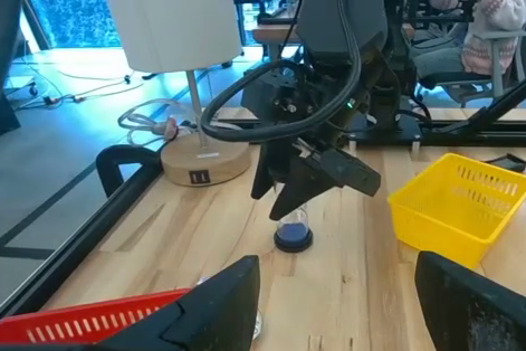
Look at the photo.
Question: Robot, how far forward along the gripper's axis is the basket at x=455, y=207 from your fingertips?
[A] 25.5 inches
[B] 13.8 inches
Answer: B

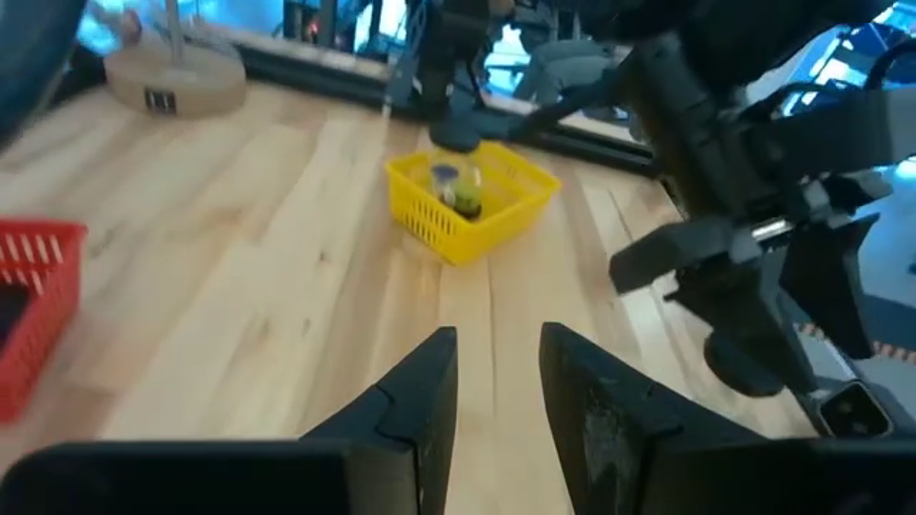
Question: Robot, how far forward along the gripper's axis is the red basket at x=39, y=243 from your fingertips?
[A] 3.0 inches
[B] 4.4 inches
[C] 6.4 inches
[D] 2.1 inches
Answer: C

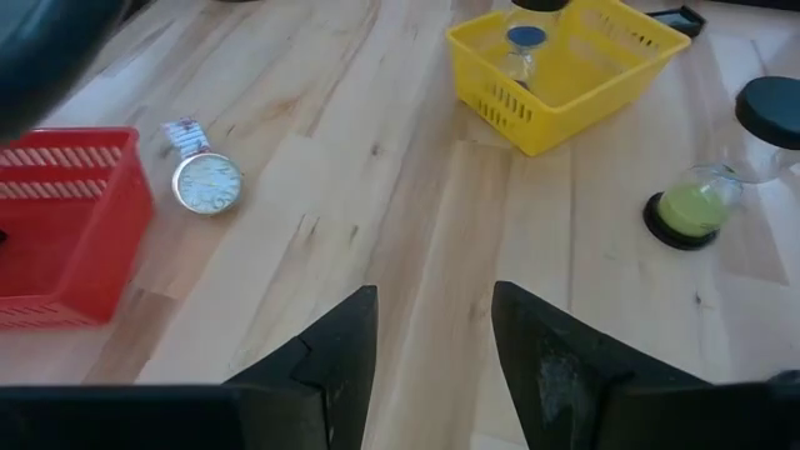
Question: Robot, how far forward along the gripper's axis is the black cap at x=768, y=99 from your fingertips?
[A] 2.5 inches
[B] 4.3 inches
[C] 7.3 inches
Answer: B

